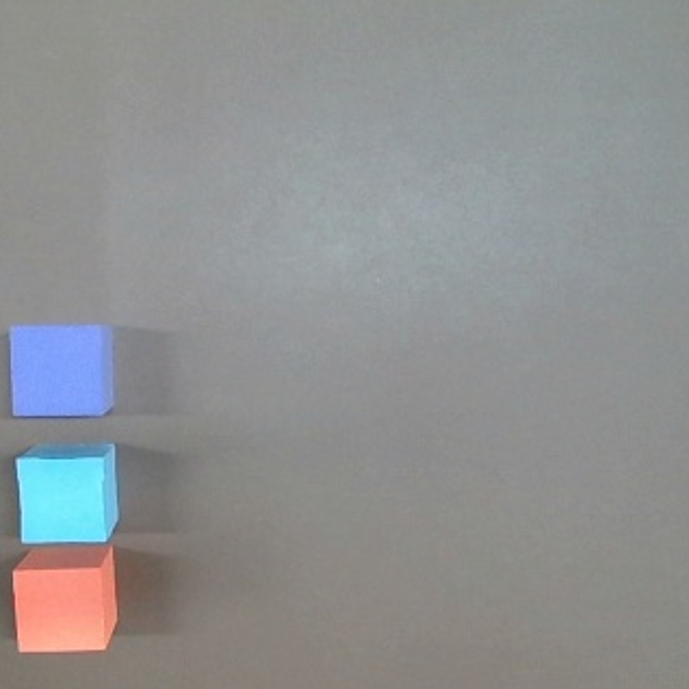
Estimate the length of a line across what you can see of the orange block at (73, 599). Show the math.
Actual size ≈ 6.9 cm
Edges: (16, 599), (115, 599)
Apparent size = 115 − 16 = 99 px
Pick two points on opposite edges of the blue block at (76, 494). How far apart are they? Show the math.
Actual size ≈ 6.5 cm
Edges: (20, 494), (115, 494)
Apparent size = 115 − 20 = 95 px
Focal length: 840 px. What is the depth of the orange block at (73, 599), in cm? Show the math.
Depth = focal length × actual size / apparent size = 840 × 6.9 / 99 = 58.5 cm
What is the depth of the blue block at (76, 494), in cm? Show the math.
Depth = focal length × actual size / apparent size = 840 × 6.5 / 95 = 57.5 cm
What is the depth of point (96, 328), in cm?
55.4
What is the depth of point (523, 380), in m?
0.615
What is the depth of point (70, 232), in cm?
59.9
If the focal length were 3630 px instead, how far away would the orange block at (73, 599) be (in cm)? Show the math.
Depth = focal length × actual size / apparent size = 3630 × 6.9 / 99 = 253.0 cm
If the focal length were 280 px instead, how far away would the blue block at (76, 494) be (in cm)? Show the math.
Depth = focal length × actual size / apparent size = 280 × 6.5 / 95 = 19.2 cm
